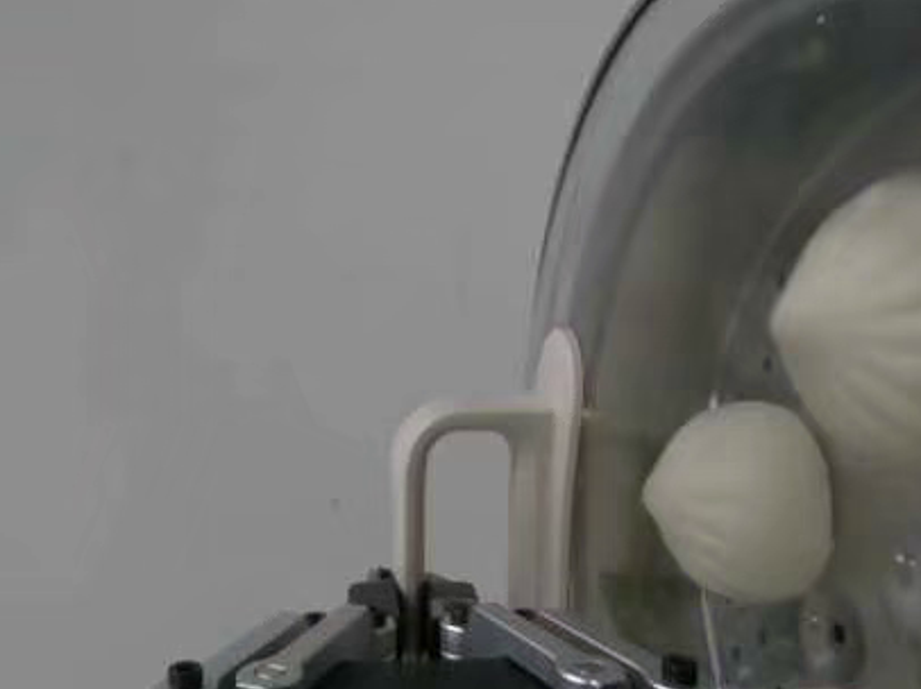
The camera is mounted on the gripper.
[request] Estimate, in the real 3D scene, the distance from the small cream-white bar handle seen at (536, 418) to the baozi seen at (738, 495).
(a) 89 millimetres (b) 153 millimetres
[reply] a
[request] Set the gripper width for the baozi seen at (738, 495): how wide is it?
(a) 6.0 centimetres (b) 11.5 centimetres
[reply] a
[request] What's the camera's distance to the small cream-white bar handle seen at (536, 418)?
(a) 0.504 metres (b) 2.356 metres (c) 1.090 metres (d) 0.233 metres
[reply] d
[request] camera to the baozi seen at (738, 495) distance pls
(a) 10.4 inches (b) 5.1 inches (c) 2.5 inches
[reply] a
